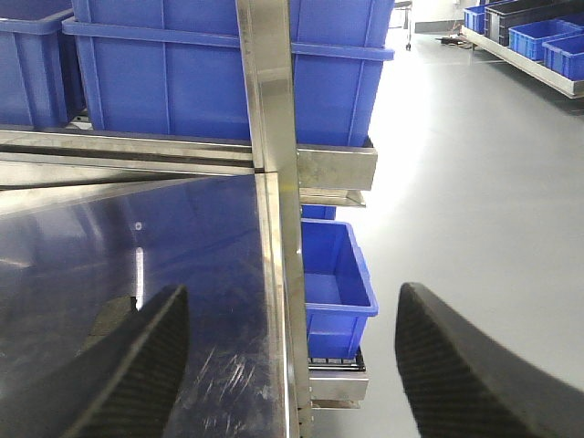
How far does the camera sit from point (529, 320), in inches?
55.5 in.

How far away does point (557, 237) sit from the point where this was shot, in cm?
176.2 cm.

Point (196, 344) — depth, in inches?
15.2 in.

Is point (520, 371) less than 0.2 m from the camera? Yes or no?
Yes.

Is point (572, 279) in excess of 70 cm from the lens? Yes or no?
Yes.

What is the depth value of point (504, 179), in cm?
217.2 cm.

